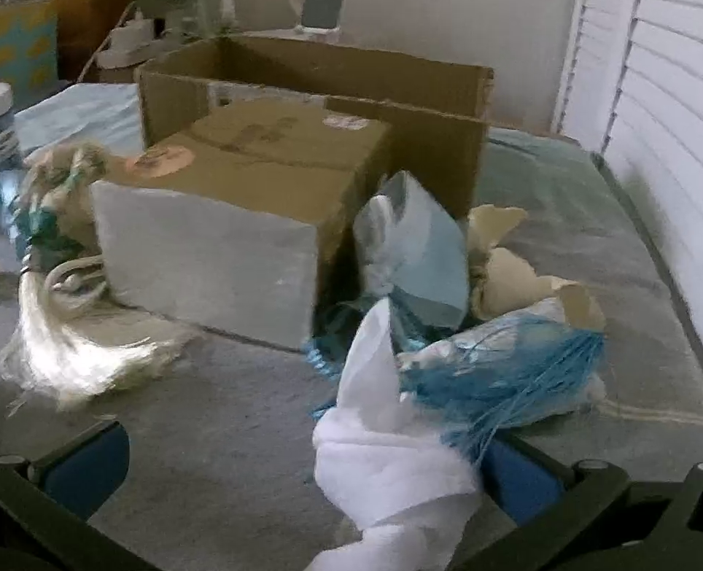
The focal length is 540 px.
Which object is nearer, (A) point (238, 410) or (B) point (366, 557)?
(B) point (366, 557)

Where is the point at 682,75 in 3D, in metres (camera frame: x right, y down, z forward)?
(0.241, -0.151, 0.318)

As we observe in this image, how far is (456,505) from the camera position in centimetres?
11.9

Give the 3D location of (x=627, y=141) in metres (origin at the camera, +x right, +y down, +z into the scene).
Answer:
(0.250, -0.130, 0.433)

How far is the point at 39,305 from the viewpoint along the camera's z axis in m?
0.200

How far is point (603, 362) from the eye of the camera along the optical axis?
8.63 inches

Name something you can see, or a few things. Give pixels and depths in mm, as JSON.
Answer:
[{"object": "blue tassel", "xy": [506, 387], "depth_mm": 151}, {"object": "white cloth", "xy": [389, 461], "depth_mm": 125}]

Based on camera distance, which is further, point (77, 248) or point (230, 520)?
point (77, 248)

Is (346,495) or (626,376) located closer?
(346,495)

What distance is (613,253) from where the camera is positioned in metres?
0.293

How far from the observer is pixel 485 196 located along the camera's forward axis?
0.342 m

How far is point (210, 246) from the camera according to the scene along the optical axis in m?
0.196

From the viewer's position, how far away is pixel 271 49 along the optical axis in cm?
41.8

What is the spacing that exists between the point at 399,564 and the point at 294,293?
112 mm

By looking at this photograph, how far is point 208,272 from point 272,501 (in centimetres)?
9.0

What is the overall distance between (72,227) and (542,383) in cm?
20.6

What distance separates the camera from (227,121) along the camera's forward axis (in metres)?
0.257

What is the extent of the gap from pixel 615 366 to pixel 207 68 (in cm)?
36.5
